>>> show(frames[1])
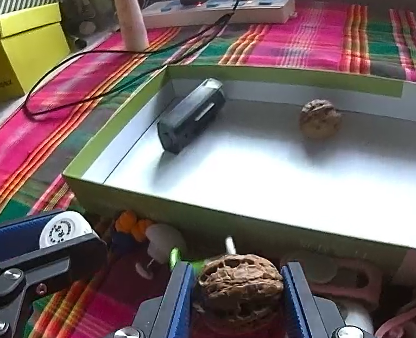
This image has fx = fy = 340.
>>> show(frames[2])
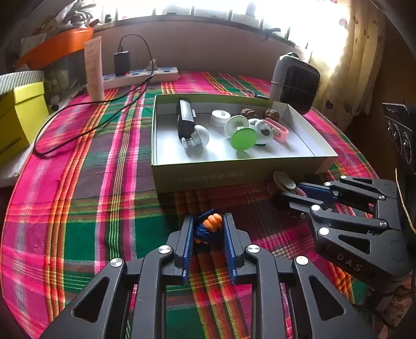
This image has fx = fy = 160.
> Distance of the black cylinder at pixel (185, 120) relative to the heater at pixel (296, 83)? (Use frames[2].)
10.5 inches
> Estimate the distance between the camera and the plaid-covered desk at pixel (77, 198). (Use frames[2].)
4.8 inches
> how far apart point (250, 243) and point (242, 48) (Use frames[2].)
25.9 inches
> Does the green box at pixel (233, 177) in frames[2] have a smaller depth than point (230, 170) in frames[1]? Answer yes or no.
yes
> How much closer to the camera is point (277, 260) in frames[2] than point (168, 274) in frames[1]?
4.2 inches
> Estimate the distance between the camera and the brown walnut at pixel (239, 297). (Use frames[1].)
3.9 inches
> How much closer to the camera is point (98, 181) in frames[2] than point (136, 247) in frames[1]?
2.1 inches
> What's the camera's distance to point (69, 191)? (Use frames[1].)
9.8 inches
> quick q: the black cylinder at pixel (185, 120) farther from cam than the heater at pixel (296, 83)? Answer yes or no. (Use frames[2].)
no
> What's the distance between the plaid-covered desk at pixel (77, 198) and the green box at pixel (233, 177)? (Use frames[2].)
6.2 inches
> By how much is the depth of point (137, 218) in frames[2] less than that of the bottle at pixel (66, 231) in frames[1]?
0.8 inches
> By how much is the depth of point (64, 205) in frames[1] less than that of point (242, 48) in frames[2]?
8.7 inches
